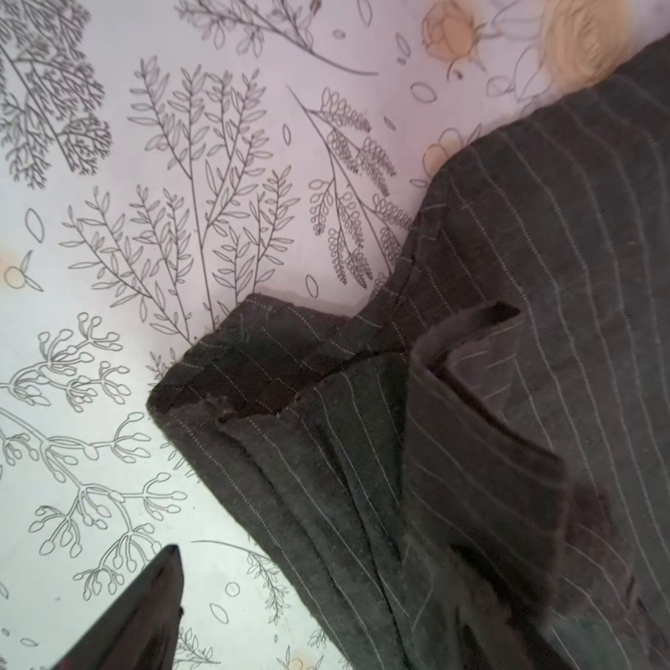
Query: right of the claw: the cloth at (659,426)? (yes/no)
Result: yes
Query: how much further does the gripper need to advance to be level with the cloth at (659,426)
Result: 62 mm
